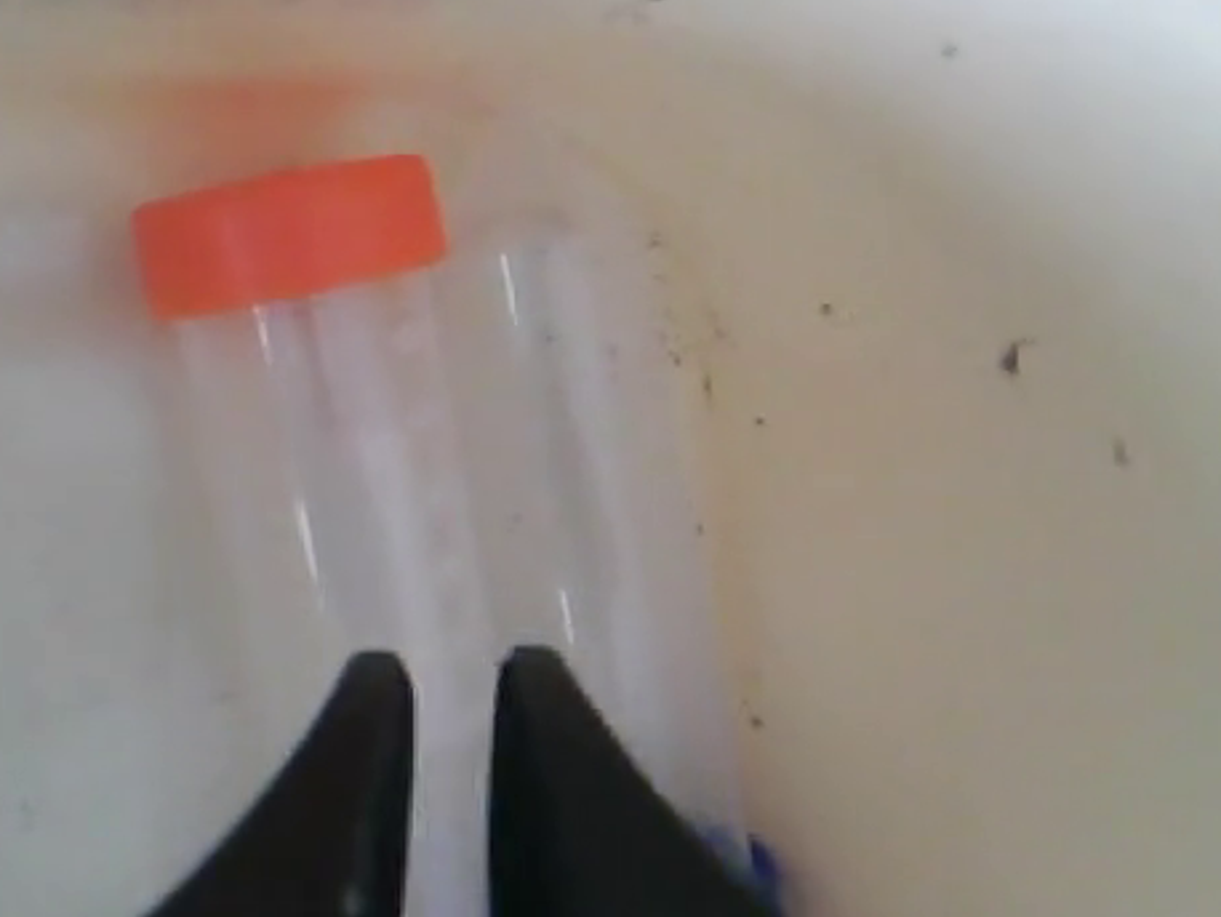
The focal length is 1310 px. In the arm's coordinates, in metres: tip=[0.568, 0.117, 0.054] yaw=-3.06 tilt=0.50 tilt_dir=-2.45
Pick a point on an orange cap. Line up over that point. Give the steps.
Orange cap: pixel (297, 233)
Spot straight below the gripper: (289, 617)
Gap right in the picture ~ -0.009 m
Gap up in the picture ~ 0.048 m
Picture right, in the arm's axes = (cos(yaw), sin(yaw)) = (cos(-3.06), sin(-3.06)) = (-0.997, -0.082)
Picture up, in the arm's axes = (-sin(yaw), cos(yaw)) = (0.082, -0.997)
Move = gap right * picture right + gap up * picture up = -0.009 * (-0.997, -0.082) + 0.048 * (0.082, -0.997) = (0.013, -0.047) m
Goal = tip + move = (0.568, 0.117) + (0.013, -0.047) = (0.581, 0.070) m
Length of the move = sqrt(0.013**2 + (-0.047)**2) = 0.049 m
Already lined up (within 0.02 m)? 0.049 >= 0.02, so no
